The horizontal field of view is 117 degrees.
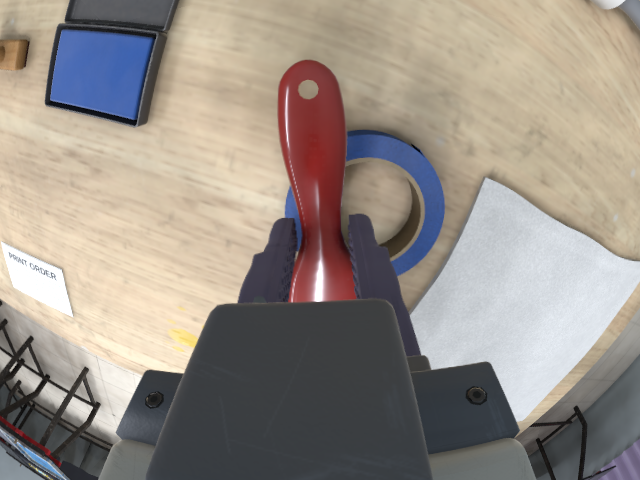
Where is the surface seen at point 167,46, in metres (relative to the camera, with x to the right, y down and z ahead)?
(-0.111, -0.140, 0.180)

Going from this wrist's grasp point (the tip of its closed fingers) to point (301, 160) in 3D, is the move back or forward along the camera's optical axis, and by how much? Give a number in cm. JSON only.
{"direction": "back", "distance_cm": 3.1}

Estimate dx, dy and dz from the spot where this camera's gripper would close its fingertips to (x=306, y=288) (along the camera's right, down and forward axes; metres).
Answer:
(-0.009, 0.032, 0.002)

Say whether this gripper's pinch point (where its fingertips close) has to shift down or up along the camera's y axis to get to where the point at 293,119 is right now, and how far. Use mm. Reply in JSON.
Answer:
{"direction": "up", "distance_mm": 47}

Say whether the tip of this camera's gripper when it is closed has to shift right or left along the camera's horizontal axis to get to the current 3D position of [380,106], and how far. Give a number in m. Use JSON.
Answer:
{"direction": "right", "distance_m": 0.040}

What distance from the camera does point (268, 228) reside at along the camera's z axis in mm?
246

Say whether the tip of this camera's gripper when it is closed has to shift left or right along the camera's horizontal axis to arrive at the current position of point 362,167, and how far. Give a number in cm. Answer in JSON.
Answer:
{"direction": "right", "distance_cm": 2.9}

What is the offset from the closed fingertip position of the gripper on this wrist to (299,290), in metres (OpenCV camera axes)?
(-0.013, 0.033, 0.003)

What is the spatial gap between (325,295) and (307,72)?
4.50 inches

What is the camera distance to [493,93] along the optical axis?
0.19m

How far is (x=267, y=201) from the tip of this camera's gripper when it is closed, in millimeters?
82

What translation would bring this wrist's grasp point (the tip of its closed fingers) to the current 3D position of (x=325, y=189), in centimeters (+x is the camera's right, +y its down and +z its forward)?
(0.1, -1.8, -2.4)

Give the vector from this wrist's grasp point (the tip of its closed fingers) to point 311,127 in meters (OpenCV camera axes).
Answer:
(-0.005, -0.043, -0.038)

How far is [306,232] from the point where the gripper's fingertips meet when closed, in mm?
15

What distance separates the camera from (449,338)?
29.5 centimetres

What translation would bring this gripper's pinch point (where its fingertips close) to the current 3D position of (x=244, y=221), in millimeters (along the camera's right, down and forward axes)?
(-61, -9, 75)

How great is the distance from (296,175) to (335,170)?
0.059ft

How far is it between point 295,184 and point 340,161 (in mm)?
23

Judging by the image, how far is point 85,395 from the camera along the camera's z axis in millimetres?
2003

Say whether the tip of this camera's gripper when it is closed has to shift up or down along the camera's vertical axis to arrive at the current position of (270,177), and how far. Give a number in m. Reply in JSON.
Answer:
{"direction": "up", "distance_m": 0.041}
